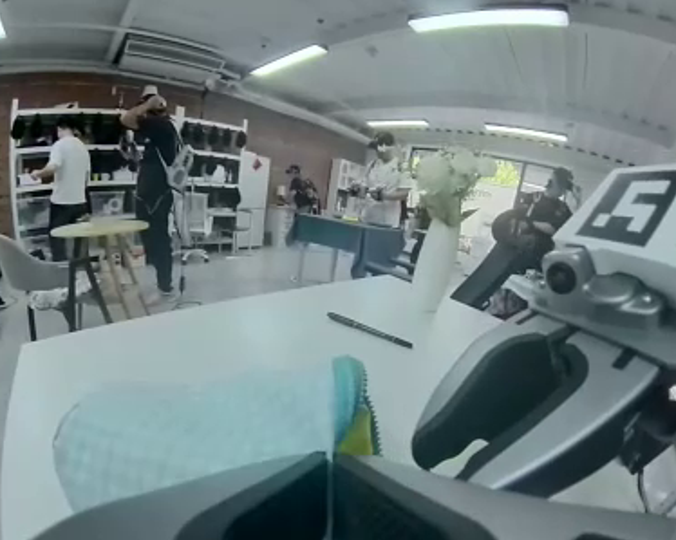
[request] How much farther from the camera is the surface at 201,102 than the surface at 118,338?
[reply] About 3.32 metres.
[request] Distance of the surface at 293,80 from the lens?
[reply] About 4.07 metres.
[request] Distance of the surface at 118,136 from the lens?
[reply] About 2.65 metres.
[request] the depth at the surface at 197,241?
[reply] About 3.76 metres.
